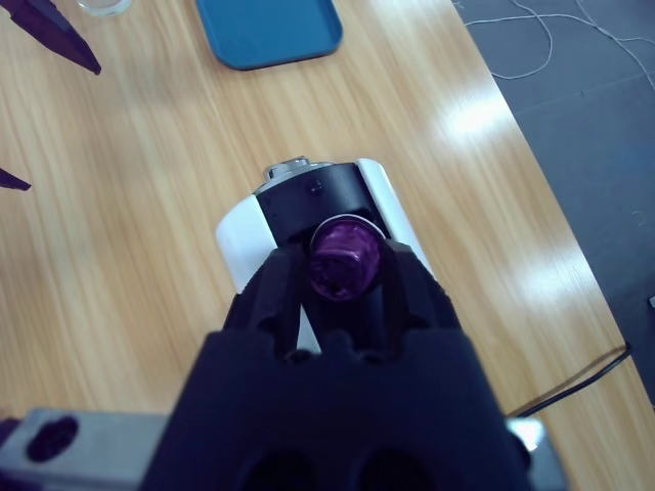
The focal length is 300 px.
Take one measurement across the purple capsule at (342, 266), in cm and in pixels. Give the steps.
Real size ≈ 3.6 cm
Edge pixels: (338, 299), (351, 215)
Size in the image = √((351 - 338)² + (299 - 215)²) = 85 px
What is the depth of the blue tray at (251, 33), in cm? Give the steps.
Real size ≈ 16.8 cm
Edge pixels: (207, 34), (342, 34)
Size in the image = 342 - 207 = 135 px
Depth = focal length · real size / size in the image = 300 · 16.8 / 135 = 37.3 cm
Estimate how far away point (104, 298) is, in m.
0.306
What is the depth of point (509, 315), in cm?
37.6
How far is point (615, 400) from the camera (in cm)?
38.2
